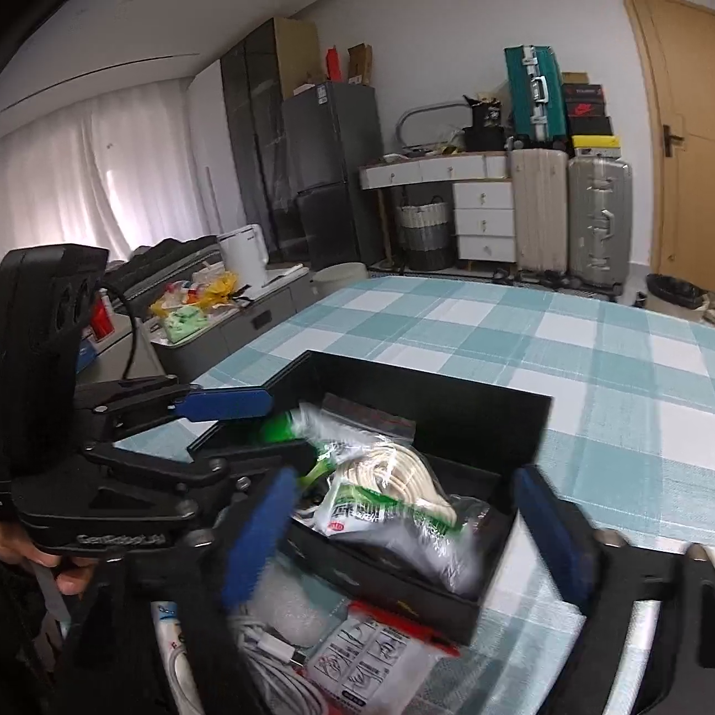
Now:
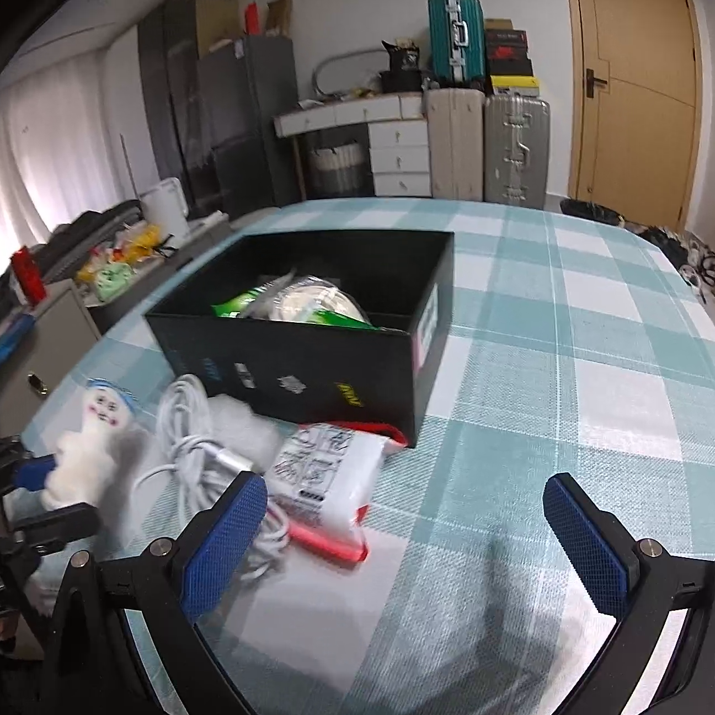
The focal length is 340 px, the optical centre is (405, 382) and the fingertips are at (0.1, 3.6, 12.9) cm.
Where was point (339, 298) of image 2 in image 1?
[408, 464]
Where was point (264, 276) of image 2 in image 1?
[331, 396]
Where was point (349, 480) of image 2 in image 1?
[393, 691]
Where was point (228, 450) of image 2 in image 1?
[271, 636]
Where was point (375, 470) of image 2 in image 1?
[421, 682]
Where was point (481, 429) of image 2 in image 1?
[544, 631]
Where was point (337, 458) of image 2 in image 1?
[385, 667]
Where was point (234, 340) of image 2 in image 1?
[286, 526]
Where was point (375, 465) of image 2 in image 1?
[423, 680]
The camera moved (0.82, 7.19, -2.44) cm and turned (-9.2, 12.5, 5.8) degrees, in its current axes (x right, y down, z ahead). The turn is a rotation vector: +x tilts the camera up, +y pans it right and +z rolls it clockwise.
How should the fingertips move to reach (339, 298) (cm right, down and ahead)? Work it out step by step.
Same point in image 1: (408, 464)
Lens distortion: small
Corrected for the turn = (408, 464) rotated by (9.2, -12.5, -5.8) degrees = (339, 412)
Disparity in y = 412 - 298 = 114 px
Pixels from centre = 412 - 382 = 30 px
Depth = (focal length * move down - pixels from centre * move ahead) / disparity = (340 * 7.19 - 30 * (-2.44)) / 114 = (2444.6 - (-73.2)) / 114 = 2517.8 / 114 = 22.1 cm
Right of the camera ≈ -4.5 cm
Down from the camera ≈ -5.6 cm
From the fingertips = (right, down, depth) - fingertips = (-4.5, -5.6, 22.1) - (0.1, 3.6, 12.9) = (-4.6, -9.2, 9.2) cm
Between the fingers? no
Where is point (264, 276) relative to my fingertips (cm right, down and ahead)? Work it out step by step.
Same point in image 1: (331, 396)
Lens distortion: too large to triangulate
Depth ≈ 26.5 cm
Right of the camera ≈ -12.2 cm
Down from the camera ≈ -9.1 cm
From the fingertips = (right, down, depth) - fingertips = (-12.2, -9.1, 26.5) - (0.1, 3.6, 12.9) = (-12.3, -12.7, 13.6) cm
Between the fingers? no
